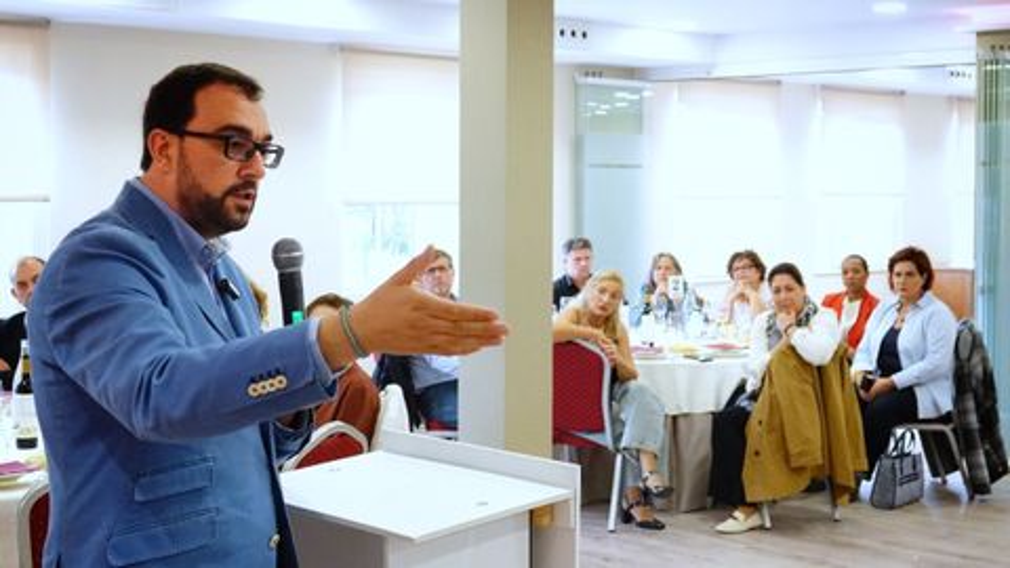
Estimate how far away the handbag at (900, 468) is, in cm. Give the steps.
Edge pixels: (907, 428), (892, 509)
Actual span ≈ 41.0 cm
Span in pixels = √((907 - 892)² + (509 - 428)²) = 82 px
Focal length ≈ 1190 px
Distance from the camera = focal length · actual span / span in pixels = 1190 · 41.0 / 82 = 595.0 cm
